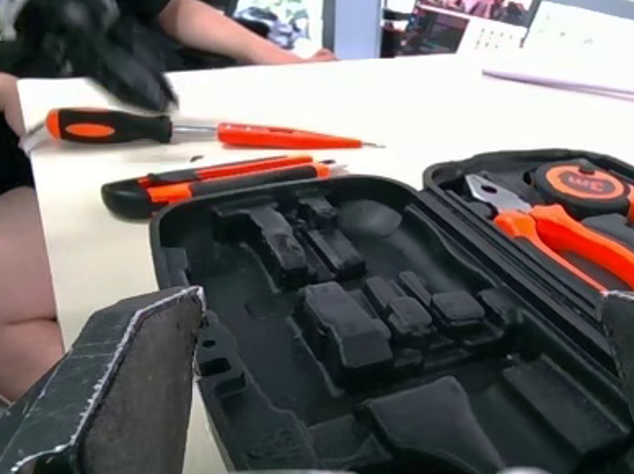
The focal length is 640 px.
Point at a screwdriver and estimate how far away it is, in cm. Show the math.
Location: (83, 126)
Opposite edges: (46, 124), (355, 138)
Span in pixels = √((355 − 46)² + (138 − 124)²) = 309 px
Actual span ≈ 21.6 cm
Distance from the camera = focal length × actual span ÷ span in pixels = 640 × 21.6 ÷ 309 = 44.7 cm
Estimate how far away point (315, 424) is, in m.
0.218
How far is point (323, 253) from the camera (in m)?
0.315
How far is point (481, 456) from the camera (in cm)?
20.0
